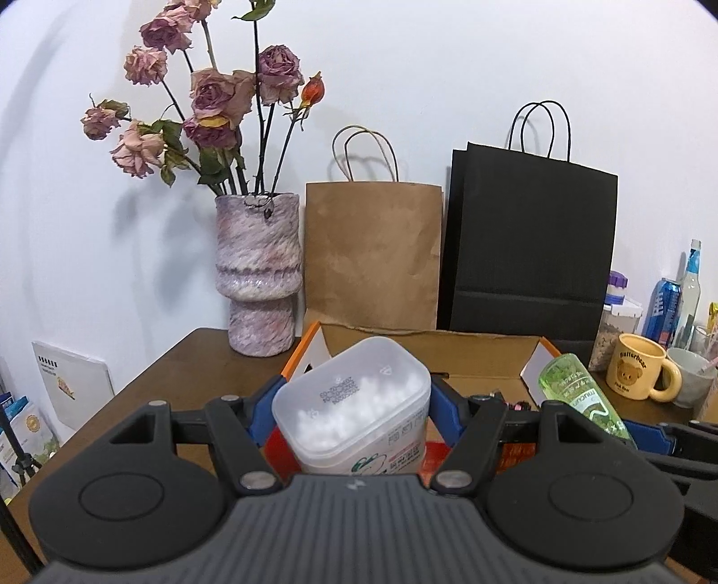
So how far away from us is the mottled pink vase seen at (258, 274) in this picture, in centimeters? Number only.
44.3

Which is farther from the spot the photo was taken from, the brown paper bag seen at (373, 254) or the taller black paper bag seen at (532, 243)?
brown paper bag

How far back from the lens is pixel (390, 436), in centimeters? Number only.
11.5

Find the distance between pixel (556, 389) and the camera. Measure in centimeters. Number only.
17.1

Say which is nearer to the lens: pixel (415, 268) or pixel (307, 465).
pixel (307, 465)

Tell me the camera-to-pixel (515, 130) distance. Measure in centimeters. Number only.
46.3

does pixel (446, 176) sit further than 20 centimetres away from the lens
Yep.

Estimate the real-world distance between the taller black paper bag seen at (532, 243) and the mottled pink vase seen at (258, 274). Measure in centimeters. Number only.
37.9

